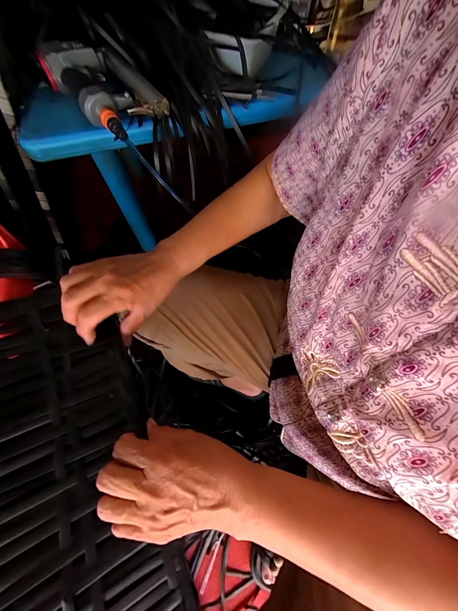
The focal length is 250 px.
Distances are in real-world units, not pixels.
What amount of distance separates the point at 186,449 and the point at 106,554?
113mm

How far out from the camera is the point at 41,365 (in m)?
0.271

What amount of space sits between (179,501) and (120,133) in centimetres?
51.2

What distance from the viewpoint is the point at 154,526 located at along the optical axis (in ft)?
0.640

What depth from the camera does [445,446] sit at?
0.152m

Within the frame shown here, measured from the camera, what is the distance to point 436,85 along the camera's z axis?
0.138 m

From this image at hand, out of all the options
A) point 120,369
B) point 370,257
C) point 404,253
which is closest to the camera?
point 404,253

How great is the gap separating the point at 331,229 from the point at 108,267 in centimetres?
24.2

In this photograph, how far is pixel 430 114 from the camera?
0.144 metres

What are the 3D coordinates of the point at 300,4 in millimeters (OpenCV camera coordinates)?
(158, -669, 547)

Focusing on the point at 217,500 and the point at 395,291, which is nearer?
the point at 395,291

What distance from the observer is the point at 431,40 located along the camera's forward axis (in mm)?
141

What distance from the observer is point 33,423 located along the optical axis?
24.7 cm

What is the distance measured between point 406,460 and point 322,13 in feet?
2.910

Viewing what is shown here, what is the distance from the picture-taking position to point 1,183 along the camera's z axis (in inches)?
22.50

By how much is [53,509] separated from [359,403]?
286 mm

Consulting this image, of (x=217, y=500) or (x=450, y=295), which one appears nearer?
(x=450, y=295)

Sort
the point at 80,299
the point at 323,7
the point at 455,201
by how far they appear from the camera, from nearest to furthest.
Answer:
the point at 455,201, the point at 80,299, the point at 323,7

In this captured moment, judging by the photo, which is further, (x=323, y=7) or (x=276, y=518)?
(x=323, y=7)

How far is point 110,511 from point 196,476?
0.230 ft

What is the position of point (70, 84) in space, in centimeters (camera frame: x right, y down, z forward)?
(-31.2, -43.6, 48.5)

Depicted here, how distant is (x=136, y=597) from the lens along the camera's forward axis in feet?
0.691

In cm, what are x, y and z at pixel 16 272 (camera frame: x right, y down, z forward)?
(-46.5, -7.2, 53.9)
